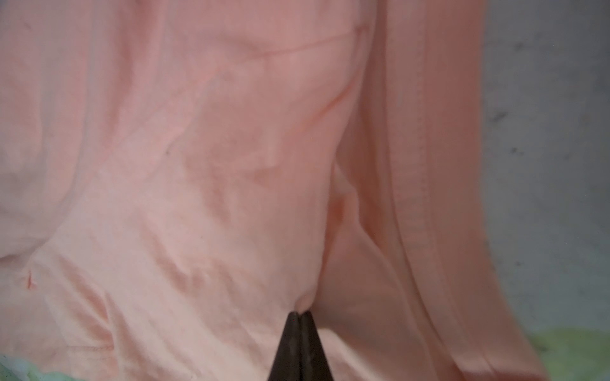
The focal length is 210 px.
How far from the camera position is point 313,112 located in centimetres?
6.7

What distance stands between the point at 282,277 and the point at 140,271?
7.3 centimetres

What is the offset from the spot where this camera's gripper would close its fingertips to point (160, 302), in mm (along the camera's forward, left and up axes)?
(11, 67, 4)

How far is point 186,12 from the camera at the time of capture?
68 mm

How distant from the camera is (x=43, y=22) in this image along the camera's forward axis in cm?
8.4

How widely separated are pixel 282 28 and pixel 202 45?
0.027 meters

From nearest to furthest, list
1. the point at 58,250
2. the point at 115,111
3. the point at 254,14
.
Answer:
the point at 254,14 → the point at 115,111 → the point at 58,250

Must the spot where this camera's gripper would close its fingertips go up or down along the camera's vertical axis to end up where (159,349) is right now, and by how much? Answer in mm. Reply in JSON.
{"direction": "down", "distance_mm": 25}

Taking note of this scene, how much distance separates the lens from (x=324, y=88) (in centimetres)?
6.4

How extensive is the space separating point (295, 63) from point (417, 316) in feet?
0.304

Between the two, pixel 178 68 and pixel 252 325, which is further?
pixel 252 325

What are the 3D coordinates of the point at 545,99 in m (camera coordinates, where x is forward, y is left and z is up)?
(0.058, -0.067, 0.026)

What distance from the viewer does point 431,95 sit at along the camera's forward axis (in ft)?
0.210

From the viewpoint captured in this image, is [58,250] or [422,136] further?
[58,250]

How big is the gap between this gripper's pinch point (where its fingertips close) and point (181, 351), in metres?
0.068

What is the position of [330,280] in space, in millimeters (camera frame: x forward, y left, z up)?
(82, -12, -28)

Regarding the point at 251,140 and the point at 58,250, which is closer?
the point at 251,140

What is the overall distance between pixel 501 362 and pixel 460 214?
0.054 metres

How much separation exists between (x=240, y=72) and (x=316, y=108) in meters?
0.026

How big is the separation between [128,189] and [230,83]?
6.4 centimetres

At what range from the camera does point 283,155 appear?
7.3 cm

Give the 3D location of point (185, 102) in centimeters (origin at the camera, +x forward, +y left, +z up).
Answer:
(7.5, 4.0, 3.2)

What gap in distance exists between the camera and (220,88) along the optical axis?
6.9cm

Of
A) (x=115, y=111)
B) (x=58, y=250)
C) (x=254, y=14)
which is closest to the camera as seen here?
(x=254, y=14)

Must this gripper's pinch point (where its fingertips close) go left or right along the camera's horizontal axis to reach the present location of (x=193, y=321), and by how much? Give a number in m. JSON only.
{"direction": "left", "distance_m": 0.049}

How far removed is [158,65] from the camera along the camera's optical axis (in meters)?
0.075

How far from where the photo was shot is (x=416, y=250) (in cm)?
7.5
